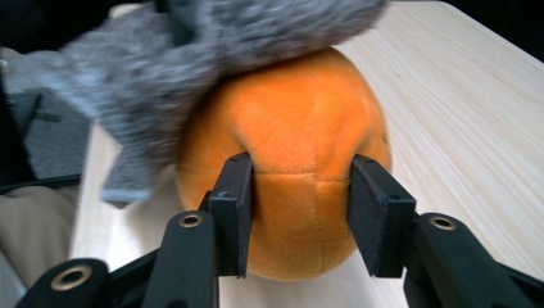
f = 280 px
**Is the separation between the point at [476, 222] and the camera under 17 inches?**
Yes.

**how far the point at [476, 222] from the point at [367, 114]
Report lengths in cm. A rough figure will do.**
19 centimetres.

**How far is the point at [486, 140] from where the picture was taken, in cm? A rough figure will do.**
29 centimetres.

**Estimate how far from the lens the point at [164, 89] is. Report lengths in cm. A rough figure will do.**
10 centimetres.

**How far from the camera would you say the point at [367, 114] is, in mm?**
99 millimetres.

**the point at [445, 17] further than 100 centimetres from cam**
No.

